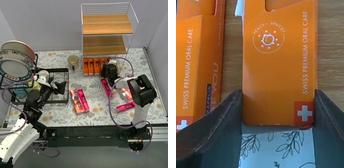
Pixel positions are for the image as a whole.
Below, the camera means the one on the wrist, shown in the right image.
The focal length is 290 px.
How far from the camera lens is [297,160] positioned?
0.18 meters

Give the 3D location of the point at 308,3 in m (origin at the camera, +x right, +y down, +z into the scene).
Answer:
(0.024, -0.040, 0.140)

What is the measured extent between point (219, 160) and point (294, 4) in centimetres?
8.6

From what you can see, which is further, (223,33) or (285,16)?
(223,33)

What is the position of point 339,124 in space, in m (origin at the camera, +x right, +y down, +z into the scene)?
(0.027, 0.013, 0.097)

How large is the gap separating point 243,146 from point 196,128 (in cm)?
9.1

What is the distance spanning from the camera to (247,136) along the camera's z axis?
7.27 inches

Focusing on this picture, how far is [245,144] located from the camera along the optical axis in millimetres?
185

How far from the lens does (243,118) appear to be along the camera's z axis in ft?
0.46

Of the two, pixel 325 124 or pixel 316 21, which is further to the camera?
pixel 316 21

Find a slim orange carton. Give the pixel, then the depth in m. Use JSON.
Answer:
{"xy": [280, 5], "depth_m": 0.144}

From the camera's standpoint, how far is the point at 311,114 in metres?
0.14

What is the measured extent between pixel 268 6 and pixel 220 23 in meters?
0.04

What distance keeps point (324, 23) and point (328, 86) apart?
0.123 ft

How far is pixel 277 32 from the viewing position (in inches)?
5.50

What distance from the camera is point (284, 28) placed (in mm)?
140

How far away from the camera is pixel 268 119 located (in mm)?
138

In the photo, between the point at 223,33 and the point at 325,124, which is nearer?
the point at 325,124
